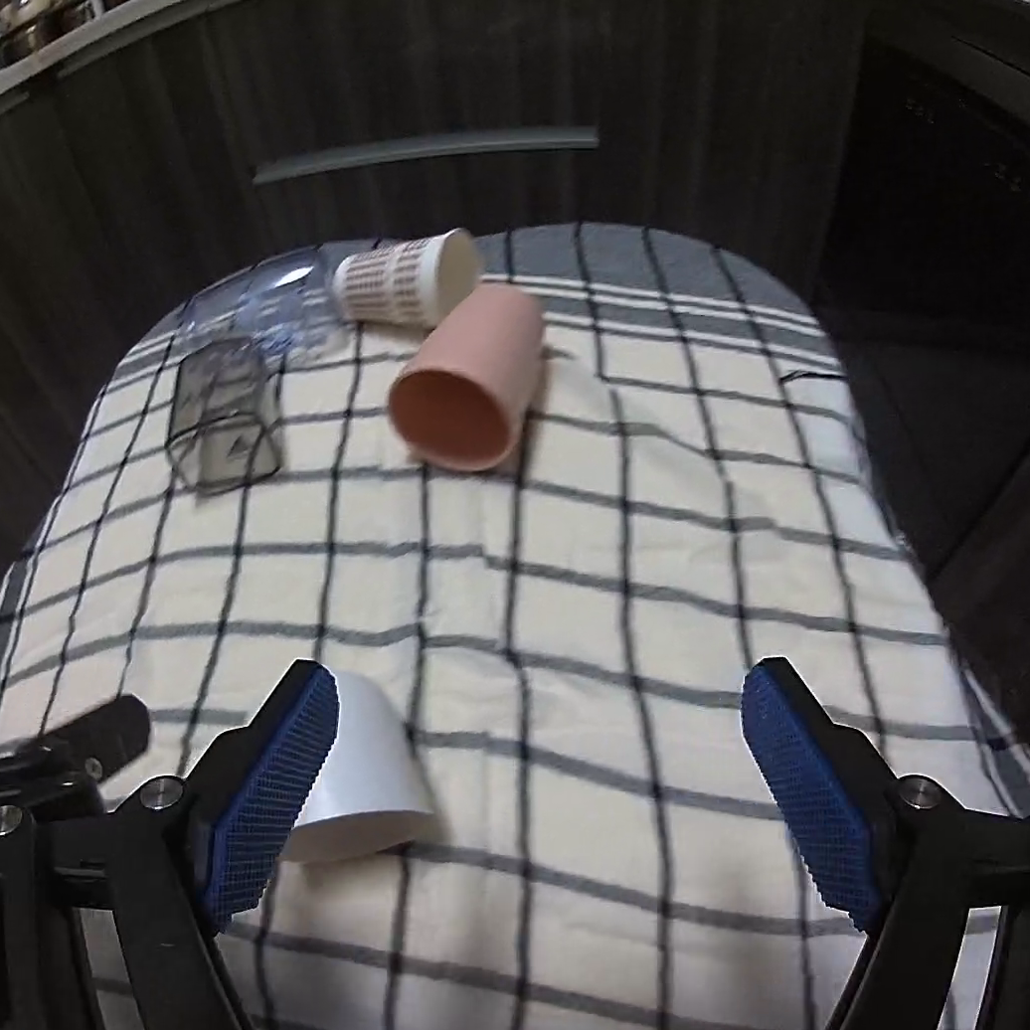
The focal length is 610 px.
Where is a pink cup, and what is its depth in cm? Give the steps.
Location: (471, 370)
Opposite edges: (414, 356), (532, 395)
Apparent span = sqrt((532 - 414)^2 + (395 - 356)^2) = 124 px
Actual span ≈ 6.7 cm
Distance from the camera = focal length * actual span / apparent span = 610 * 6.7 / 124 = 33.0 cm
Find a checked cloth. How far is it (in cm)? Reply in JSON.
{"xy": [609, 927], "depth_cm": 20.0}
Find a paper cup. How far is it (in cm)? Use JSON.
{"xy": [411, 285], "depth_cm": 38.8}
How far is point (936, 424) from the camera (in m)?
0.639
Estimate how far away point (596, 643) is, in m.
0.281
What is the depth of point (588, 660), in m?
0.275
